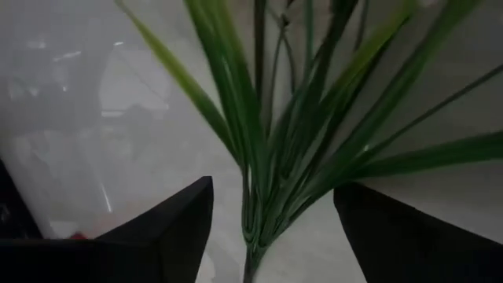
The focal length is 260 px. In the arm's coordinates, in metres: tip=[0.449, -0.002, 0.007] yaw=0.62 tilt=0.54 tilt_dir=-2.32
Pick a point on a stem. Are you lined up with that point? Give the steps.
Stem: pixel (259, 173)
Spot straight below the gripper: (291, 170)
Gap right in the image ≈ -0.015 m
Gap up in the image ≈ -0.003 m
Image right, in the arm's axes = (cos(yaw), sin(yaw)) = (cos(0.62), sin(0.62)) = (0.814, 0.581)
Image up, in the arm's axes = (-sin(yaw), cos(yaw)) = (-0.581, 0.814)
Move = gap right × image right + gap up × image up = -0.015 × (0.814, 0.581) + (-0.003) × (-0.581, 0.814) = (-0.010, -0.011) m
New position = tip + move = (0.449, -0.002) + (-0.010, -0.011) = (0.439, -0.013) m
Length of the move = √((-0.010)² + (-0.011)²) = 0.015 m
Lined up (within 0.02 m)? 0.015 < 0.02, so yes
